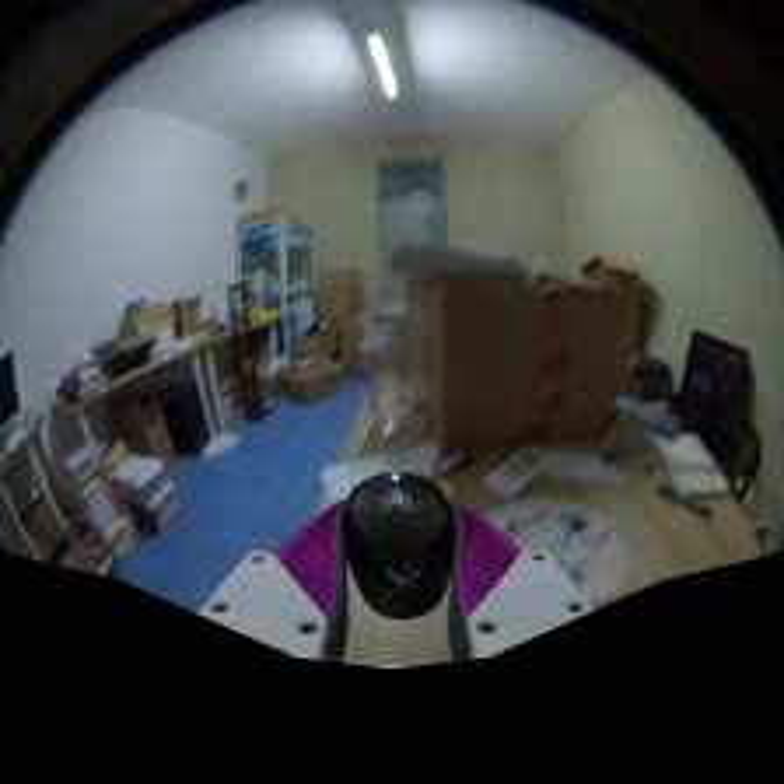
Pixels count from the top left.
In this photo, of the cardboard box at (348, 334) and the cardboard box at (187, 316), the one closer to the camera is the cardboard box at (187, 316).
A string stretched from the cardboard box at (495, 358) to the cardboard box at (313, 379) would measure 229.3 centimetres.
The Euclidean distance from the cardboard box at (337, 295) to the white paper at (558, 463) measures 302.3 centimetres.
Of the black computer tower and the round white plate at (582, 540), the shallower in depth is the round white plate.
